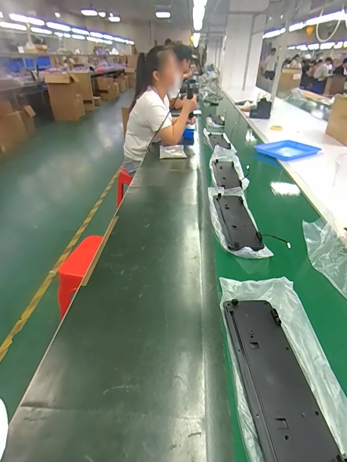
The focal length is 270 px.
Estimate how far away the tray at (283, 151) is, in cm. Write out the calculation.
Endpoints: (256, 150), (320, 150)
Physical size ≈ 38.6 cm
Size in the image = 320 - 256 = 64 px
Distance from the camera = focal length · physical size / size in the image = 270 · 38.6 / 64 = 162.8 cm
